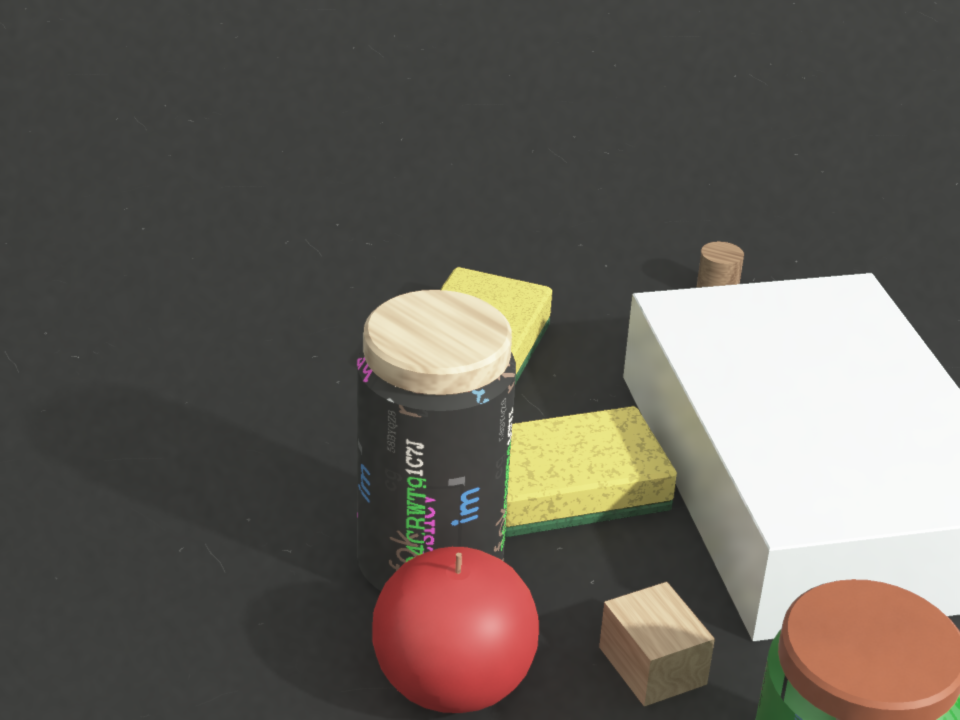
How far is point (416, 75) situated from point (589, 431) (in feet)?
1.63

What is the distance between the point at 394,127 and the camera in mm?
1252

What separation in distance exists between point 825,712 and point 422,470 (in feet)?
0.71

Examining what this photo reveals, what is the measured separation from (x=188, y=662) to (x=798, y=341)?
373 millimetres

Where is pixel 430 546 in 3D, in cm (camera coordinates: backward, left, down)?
(-80.9, 2.3, 8.8)

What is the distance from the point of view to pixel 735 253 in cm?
106.5

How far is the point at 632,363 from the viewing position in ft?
3.22

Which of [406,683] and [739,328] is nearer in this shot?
[406,683]

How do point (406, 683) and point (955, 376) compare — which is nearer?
point (406, 683)

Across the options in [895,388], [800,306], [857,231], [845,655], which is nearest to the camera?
[845,655]

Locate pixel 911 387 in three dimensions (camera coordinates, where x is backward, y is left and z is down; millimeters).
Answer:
(-904, -229, 15)

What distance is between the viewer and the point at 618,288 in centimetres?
108.4

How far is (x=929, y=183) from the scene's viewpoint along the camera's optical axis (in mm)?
1216

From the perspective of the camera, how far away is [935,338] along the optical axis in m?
1.05

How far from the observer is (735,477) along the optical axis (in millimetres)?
835

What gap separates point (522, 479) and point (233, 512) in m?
0.15

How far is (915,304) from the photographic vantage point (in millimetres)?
1084
